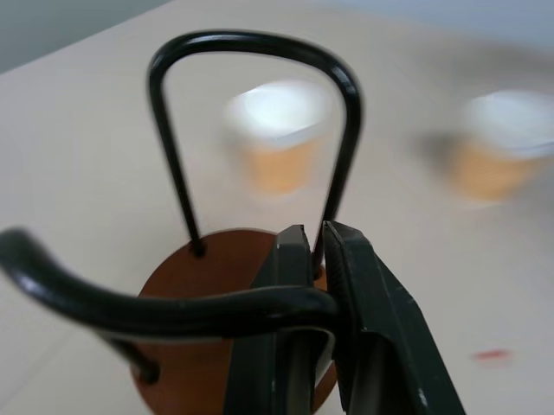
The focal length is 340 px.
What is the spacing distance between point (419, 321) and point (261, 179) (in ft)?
0.859

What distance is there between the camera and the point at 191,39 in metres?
0.081

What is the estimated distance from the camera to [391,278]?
2.71 inches

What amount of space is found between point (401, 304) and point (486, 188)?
12.01 inches

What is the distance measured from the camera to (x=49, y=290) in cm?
6.7

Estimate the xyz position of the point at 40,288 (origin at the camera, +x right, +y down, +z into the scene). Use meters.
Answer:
(-0.047, 0.016, 0.068)

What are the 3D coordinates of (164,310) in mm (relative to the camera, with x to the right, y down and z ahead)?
(-22, 20, 68)

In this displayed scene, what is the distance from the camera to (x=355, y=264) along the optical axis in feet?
0.233

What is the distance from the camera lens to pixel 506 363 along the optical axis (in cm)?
22.9

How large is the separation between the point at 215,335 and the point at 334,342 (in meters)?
0.024

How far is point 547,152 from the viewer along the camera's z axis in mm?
272

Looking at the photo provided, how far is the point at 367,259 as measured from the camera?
73mm

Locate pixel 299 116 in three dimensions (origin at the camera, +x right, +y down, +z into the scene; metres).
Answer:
(0.020, -0.081, 0.298)

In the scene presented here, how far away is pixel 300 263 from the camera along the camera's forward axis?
73 millimetres

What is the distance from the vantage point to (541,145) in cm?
27.2
